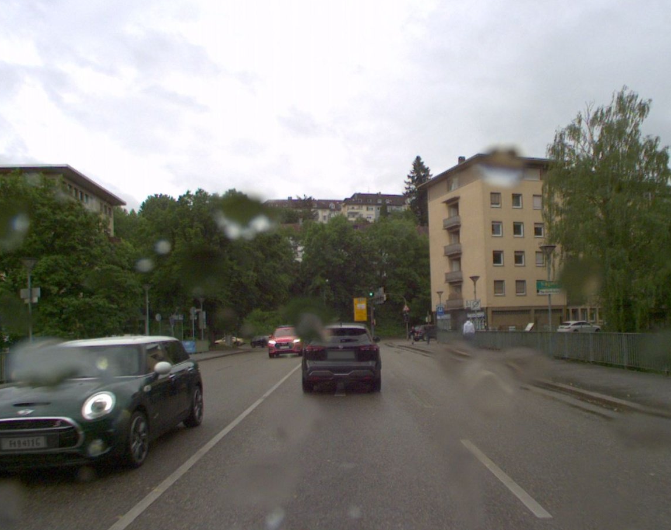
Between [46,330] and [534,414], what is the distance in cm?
3608

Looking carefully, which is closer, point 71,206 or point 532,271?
point 71,206

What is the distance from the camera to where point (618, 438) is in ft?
23.0

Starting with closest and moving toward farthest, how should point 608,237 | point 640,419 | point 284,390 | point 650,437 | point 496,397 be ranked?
1. point 650,437
2. point 640,419
3. point 496,397
4. point 284,390
5. point 608,237

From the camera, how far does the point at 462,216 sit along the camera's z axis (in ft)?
194

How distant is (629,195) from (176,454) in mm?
40586

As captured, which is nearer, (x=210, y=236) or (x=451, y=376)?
(x=451, y=376)

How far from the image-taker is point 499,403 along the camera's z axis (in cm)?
1052

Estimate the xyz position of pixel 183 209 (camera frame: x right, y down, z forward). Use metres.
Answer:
(-14.75, -5.10, 55.50)

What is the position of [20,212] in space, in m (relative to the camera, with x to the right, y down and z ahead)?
(-22.35, -3.54, 40.74)

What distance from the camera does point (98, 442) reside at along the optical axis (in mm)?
5916

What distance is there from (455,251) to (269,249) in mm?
19215

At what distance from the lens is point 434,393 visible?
39.3ft

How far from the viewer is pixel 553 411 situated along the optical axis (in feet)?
30.3

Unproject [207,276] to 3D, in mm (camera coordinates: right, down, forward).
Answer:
(-13947, 1399, 61598)

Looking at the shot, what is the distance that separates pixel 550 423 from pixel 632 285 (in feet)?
120

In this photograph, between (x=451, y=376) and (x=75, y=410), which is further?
(x=451, y=376)

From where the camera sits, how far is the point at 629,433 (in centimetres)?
728

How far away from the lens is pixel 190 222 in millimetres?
54305

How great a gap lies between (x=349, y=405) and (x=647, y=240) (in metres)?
41.8

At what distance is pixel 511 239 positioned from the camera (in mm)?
56201

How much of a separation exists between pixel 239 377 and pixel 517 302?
43495mm

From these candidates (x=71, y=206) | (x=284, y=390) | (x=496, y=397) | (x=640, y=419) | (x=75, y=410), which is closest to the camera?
(x=75, y=410)
